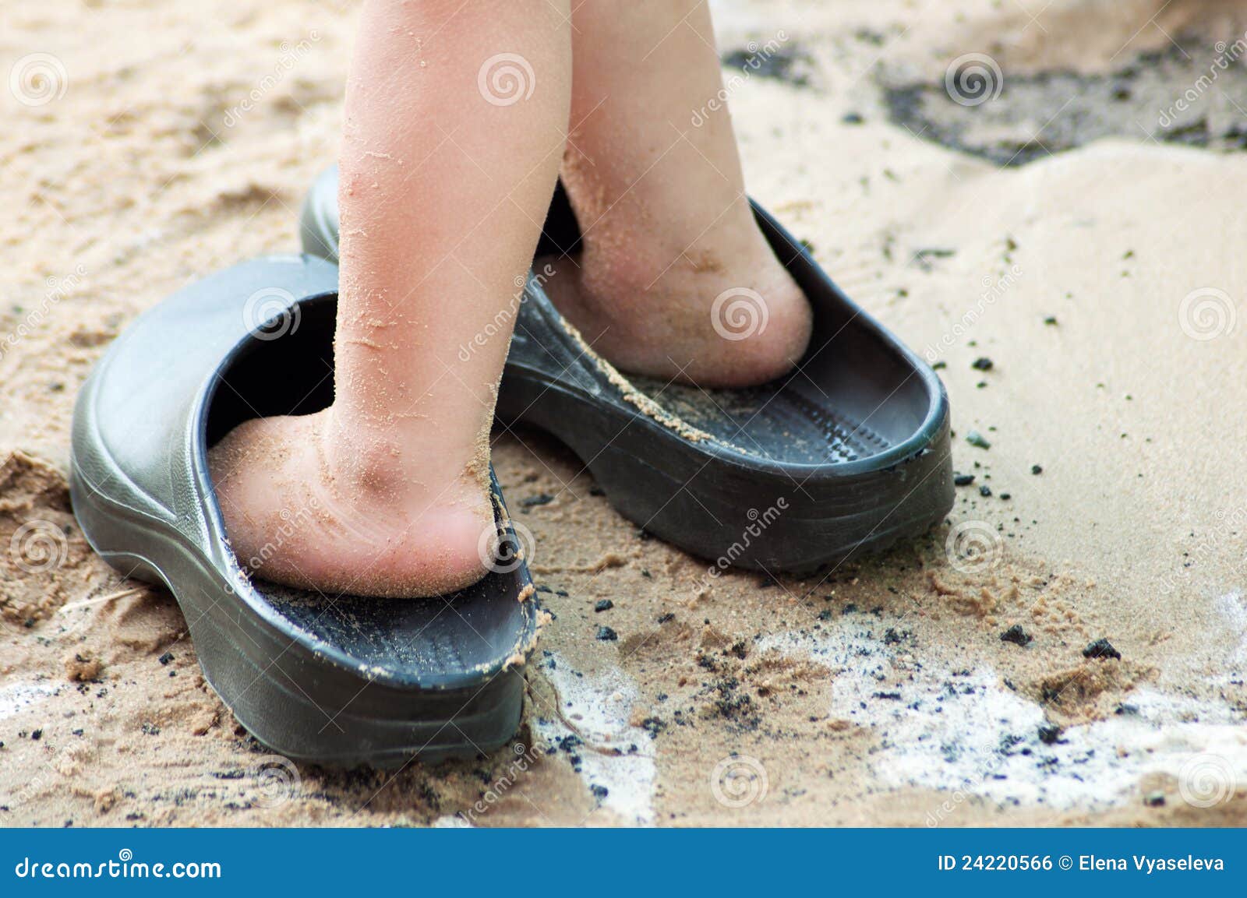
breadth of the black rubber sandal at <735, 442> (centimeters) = 10.7
